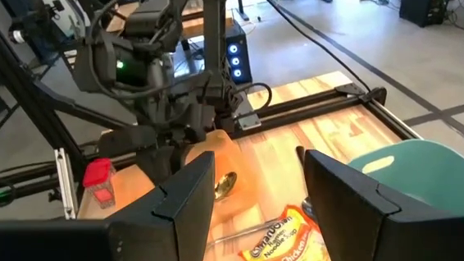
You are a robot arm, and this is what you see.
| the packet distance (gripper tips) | 340mm |
